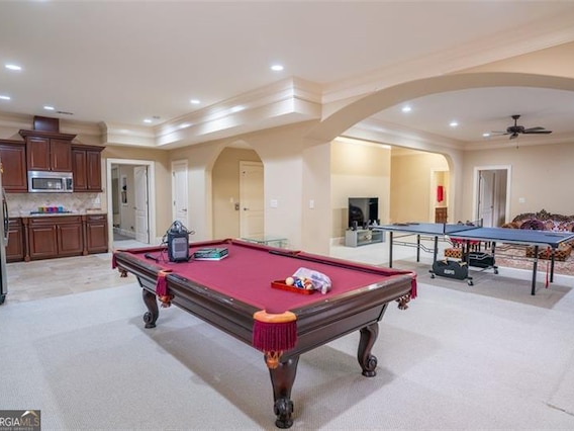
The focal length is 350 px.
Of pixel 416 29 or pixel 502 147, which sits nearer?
pixel 416 29

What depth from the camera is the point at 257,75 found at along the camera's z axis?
442 centimetres

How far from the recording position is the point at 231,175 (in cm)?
845

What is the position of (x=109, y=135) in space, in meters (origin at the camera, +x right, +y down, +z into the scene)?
(-3.78, -1.72, 7.55)

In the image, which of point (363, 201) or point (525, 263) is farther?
point (363, 201)

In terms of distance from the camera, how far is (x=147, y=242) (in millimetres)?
8875

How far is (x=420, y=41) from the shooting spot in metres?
3.38

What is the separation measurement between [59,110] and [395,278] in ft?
22.5

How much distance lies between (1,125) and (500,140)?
37.1 feet

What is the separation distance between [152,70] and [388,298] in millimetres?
3882

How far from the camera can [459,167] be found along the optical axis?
9730mm

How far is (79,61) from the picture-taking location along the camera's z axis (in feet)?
13.4

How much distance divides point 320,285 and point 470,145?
9.49 m

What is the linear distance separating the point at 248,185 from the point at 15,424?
6.89m

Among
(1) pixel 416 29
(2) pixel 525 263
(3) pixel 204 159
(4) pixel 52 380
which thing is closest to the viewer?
(4) pixel 52 380

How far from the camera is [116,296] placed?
4.50m

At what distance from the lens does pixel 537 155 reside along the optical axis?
874 cm

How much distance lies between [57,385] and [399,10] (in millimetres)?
3838

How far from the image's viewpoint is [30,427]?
207cm

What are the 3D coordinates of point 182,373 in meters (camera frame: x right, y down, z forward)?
(-0.77, 1.18, 2.60)

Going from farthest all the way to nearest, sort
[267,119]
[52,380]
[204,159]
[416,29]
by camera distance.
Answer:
[204,159] → [267,119] → [416,29] → [52,380]

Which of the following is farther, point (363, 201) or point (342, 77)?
point (363, 201)

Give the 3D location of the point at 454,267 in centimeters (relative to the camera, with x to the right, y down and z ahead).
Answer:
(251, 78, 507)
